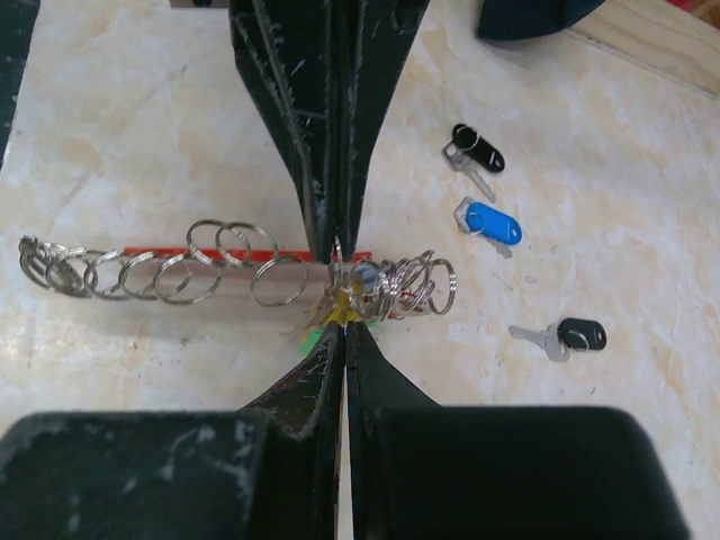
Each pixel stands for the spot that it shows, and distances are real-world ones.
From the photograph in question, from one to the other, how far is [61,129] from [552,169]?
1.089 ft

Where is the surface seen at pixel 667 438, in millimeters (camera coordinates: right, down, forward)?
(235, 125, 332)

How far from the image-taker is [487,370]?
27.9 cm

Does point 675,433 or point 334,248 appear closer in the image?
point 334,248

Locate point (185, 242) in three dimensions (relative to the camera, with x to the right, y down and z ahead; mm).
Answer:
(-89, -16, 223)

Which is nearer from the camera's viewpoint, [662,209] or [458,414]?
[458,414]

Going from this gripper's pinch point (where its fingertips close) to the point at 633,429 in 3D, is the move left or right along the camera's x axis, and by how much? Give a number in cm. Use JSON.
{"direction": "right", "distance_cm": 2.5}

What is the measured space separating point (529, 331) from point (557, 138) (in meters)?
0.17

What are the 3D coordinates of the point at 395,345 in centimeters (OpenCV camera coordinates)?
(2.1, 4.2, 25.7)

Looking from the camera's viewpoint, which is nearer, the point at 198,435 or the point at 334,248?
the point at 198,435

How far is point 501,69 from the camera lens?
356 mm

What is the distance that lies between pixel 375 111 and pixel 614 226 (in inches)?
12.81

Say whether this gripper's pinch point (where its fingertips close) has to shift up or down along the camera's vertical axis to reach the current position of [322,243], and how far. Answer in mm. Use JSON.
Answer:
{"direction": "up", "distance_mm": 30}

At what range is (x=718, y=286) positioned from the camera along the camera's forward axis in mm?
409

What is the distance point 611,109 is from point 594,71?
0.04 metres

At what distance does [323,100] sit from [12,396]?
178 millimetres

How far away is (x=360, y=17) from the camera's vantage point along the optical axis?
10.1 centimetres

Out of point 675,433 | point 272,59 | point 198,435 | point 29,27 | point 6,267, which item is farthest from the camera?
point 675,433

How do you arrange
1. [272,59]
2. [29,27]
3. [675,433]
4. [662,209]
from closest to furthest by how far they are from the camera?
[272,59]
[29,27]
[675,433]
[662,209]

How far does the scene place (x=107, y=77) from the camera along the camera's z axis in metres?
0.23

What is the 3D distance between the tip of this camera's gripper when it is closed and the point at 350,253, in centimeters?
2.7

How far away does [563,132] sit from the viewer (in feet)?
1.21

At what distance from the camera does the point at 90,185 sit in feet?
0.69

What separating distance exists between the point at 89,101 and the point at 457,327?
0.24 m

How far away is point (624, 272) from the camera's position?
35.8 cm

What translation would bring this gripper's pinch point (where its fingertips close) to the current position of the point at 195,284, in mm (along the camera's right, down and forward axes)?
(-78, -15, 69)

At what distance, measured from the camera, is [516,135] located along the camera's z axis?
13.55 inches
